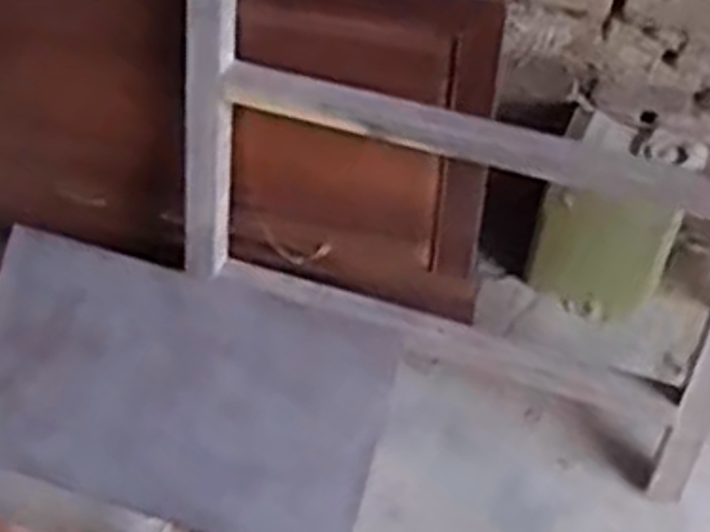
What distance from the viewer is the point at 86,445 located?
142.2 centimetres

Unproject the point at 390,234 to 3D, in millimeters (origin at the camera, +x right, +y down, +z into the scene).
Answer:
(43, -39, 1388)

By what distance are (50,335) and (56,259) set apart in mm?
99

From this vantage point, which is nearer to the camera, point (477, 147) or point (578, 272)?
point (477, 147)

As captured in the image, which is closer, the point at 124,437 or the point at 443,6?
the point at 443,6

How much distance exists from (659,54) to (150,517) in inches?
32.65

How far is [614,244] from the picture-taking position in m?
1.415

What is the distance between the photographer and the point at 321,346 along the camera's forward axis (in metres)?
1.387

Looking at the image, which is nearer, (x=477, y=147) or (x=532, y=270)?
(x=477, y=147)

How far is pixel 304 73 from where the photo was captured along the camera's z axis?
123.8cm

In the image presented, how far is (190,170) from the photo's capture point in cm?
131.0

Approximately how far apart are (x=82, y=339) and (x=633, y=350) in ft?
2.389

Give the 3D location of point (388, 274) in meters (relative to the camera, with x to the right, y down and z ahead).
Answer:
(0.042, 0.010, 1.426)

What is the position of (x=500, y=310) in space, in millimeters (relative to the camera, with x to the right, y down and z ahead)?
(195, 60, 1522)

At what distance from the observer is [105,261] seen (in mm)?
1444

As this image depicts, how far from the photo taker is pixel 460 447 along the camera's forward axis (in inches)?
56.32

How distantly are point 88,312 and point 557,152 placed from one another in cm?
63.2

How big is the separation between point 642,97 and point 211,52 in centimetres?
53.7

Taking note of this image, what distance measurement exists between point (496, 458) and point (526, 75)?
47.7 cm

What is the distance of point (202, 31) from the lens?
47.35 inches

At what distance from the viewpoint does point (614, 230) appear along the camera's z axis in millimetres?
1387
